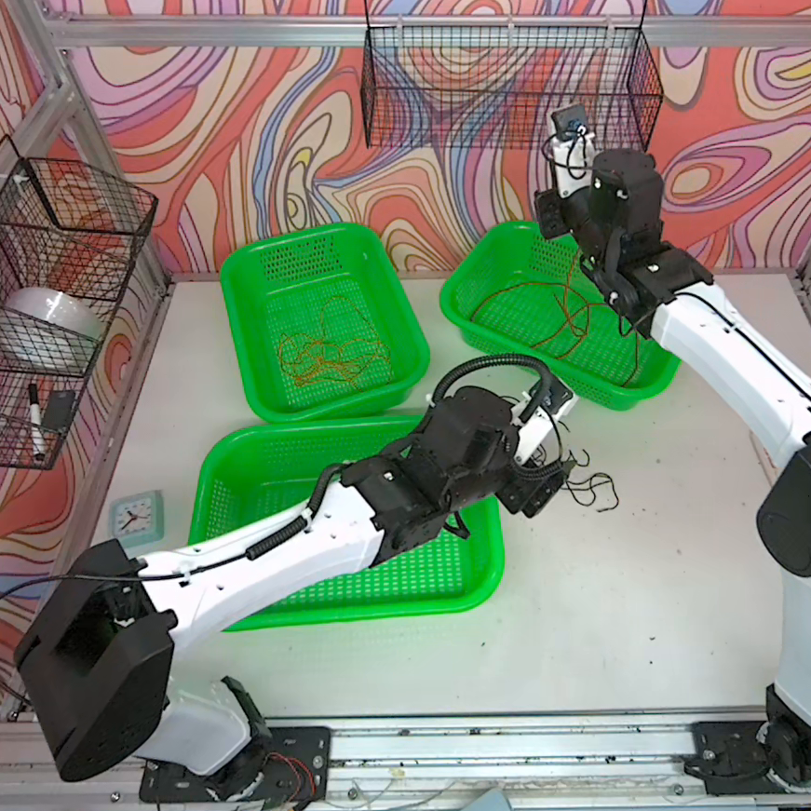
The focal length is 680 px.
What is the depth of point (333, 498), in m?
0.552
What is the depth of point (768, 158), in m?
1.120
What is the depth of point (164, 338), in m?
1.149
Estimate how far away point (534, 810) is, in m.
0.728
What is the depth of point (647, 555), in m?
0.912
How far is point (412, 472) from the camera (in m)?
0.619
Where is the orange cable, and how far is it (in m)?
(346, 346), 1.117 m
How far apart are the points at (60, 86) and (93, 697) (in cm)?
84.8
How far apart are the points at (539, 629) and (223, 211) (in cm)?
83.4
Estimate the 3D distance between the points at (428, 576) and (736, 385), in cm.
48.9
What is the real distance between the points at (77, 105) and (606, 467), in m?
0.920
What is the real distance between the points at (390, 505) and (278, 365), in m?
0.587
